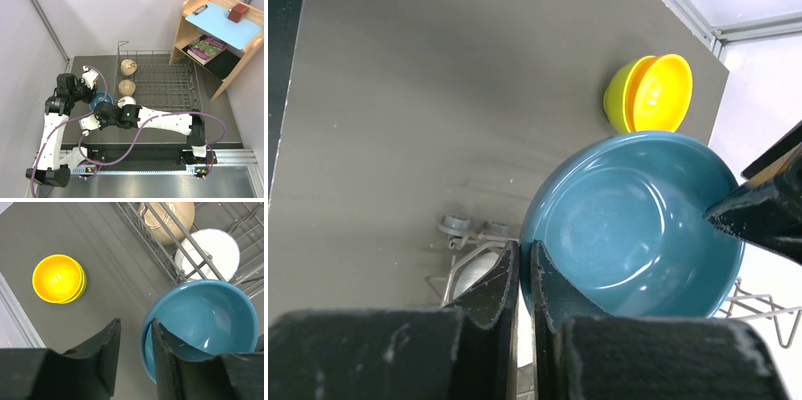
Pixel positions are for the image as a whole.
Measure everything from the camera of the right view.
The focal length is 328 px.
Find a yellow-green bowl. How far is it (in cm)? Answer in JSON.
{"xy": [618, 96], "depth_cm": 41.1}
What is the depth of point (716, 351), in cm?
3.2
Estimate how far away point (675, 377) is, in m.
0.031
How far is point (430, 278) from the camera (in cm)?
35.8
